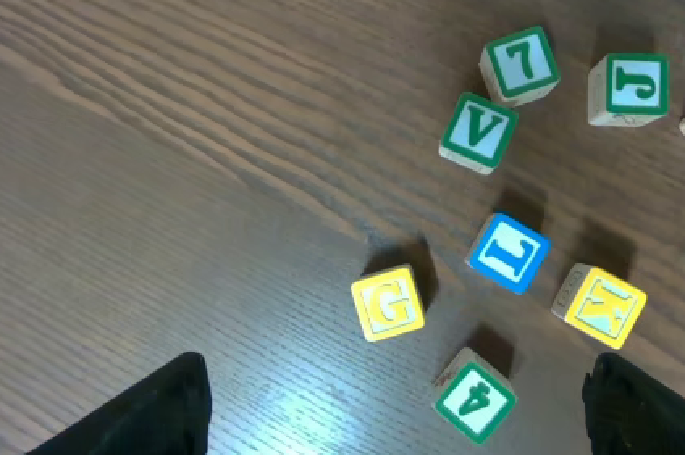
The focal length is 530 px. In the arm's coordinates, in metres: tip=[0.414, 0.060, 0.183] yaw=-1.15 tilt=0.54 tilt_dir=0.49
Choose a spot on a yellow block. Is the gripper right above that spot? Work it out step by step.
Yellow block: at (386, 302)
Spot straight below the gripper: (402, 296)
Gap right in the image ≈ -0.008 m
Gap up in the image ≈ -0.003 m
Image right, in the arm's axes = (cos(yaw), sin(yaw)) = (cos(-1.15), sin(-1.15)) = (0.408, -0.913)
Image up, in the arm's axes = (-sin(yaw), cos(yaw)) = (0.913, 0.408)
Move = gap right × image right + gap up × image up = -0.008 × (0.408, -0.913) + (-0.003) × (0.913, 0.408) = (-0.006, 0.006) m
New position = tip + move = (0.414, 0.060) + (-0.006, 0.006) = (0.408, 0.066) m
Distance to move = √((-0.006)² + 0.006²) = 0.008 m
Lined up (within 0.02 m)? 0.008 < 0.02, so yes
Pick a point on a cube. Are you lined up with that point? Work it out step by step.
Cube: at (516, 62)
Spot straight below the gripper: (402, 296)
Gap right in the image ≈ 0.055 m
Gap up in the image ≈ 0.115 m
Image right, in the arm's axes = (cos(yaw), sin(yaw)) = (cos(-1.15), sin(-1.15)) = (0.408, -0.913)
Image up, in the arm's axes = (-sin(yaw), cos(yaw)) = (0.913, 0.408)
Move = gap right × image right + gap up × image up = 0.055 × (0.408, -0.913) + 0.115 × (0.913, 0.408) = (0.127, -0.003) m
New position = tip + move = (0.414, 0.060) + (0.127, -0.003) = (0.541, 0.057) m
Distance to move = √(0.127² + (-0.003)²) = 0.127 m
Lined up (within 0.02 m)? 0.127 ≥ 0.02, so no
